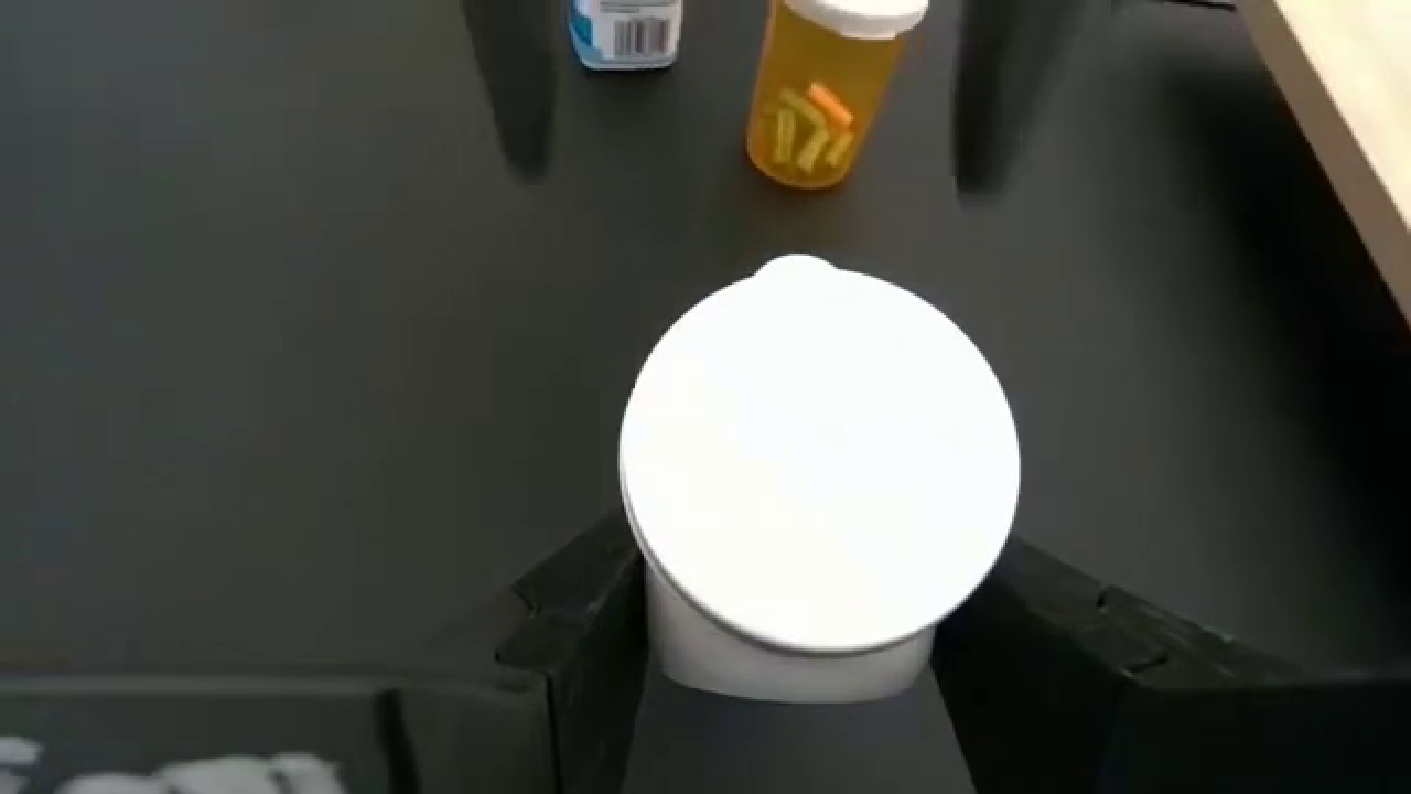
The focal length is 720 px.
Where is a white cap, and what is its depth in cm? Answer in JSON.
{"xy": [821, 477], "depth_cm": 7.3}
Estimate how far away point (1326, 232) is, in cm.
26.9
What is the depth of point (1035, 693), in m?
0.070
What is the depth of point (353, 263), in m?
0.207
